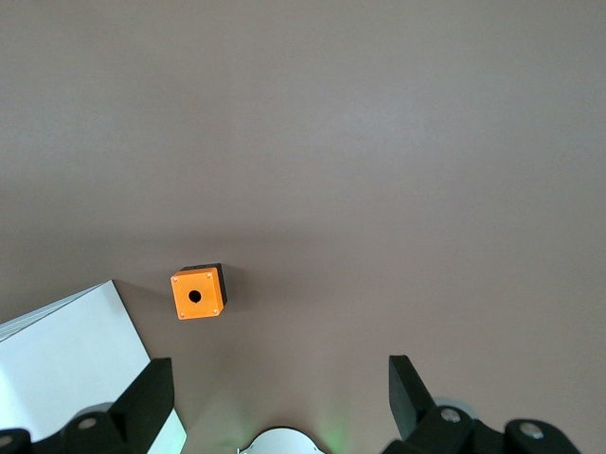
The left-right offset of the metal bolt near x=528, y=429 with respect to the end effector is 6.8 centimetres to the right.
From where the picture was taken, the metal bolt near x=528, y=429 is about 9.4 centimetres away.
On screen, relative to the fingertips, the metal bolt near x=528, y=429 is lower.
